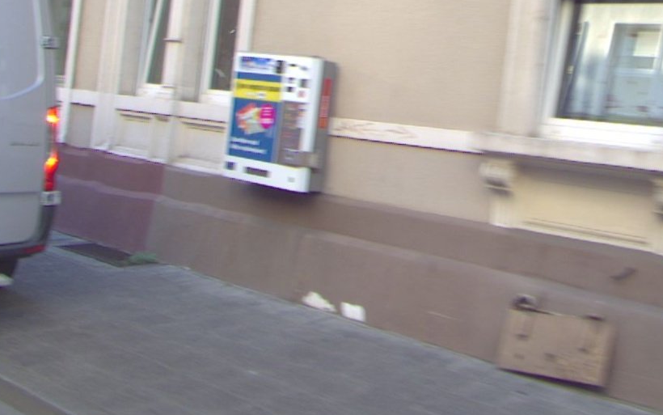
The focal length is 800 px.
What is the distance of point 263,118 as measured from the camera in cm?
665

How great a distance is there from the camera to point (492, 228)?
5391 mm

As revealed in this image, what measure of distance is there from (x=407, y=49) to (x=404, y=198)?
1087 millimetres

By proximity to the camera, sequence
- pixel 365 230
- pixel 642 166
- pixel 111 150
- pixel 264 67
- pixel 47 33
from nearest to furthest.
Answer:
pixel 642 166 → pixel 47 33 → pixel 365 230 → pixel 264 67 → pixel 111 150

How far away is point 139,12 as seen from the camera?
8.75 metres

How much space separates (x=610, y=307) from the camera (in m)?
4.65

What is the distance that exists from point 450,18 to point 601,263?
2058mm

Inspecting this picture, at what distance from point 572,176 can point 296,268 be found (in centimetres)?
243

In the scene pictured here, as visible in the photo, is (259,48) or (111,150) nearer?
(259,48)

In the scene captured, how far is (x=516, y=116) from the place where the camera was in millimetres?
5335

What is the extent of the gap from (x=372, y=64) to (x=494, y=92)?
1163mm

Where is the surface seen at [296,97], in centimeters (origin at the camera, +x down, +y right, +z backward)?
(-83, -26, -638)

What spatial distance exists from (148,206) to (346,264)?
261cm

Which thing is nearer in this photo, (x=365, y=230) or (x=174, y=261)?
(x=365, y=230)

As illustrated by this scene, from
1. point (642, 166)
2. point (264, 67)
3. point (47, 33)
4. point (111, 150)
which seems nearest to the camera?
point (642, 166)

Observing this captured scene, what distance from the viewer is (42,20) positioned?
224 inches

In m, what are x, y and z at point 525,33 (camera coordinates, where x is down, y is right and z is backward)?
(-1.14, 1.32, -5.28)

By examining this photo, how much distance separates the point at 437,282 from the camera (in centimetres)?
557

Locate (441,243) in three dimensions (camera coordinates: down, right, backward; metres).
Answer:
(0.25, 0.79, -5.66)

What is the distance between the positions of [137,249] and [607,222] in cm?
467

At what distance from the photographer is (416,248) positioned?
584 cm

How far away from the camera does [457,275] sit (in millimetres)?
5472

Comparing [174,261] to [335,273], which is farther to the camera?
[174,261]
